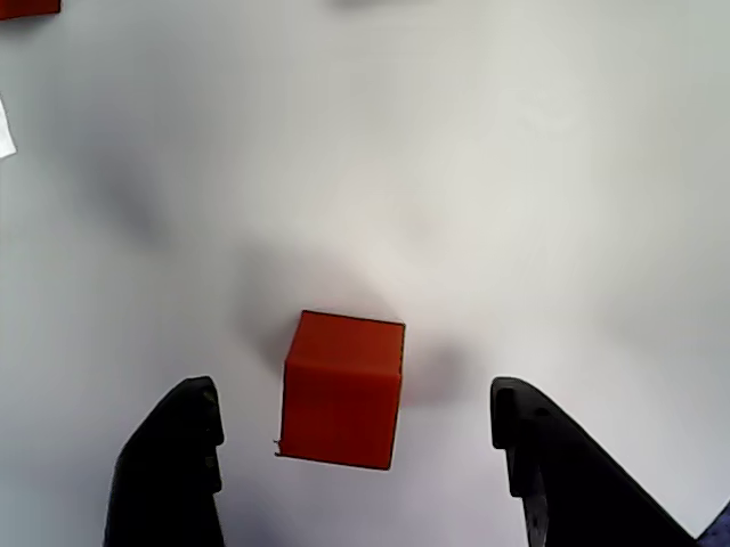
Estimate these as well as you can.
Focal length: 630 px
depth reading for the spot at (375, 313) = 0.138 meters
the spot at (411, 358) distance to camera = 0.141 meters
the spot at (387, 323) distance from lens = 0.138 meters
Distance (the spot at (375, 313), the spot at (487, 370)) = 0.029 meters
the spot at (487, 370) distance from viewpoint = 0.141 meters
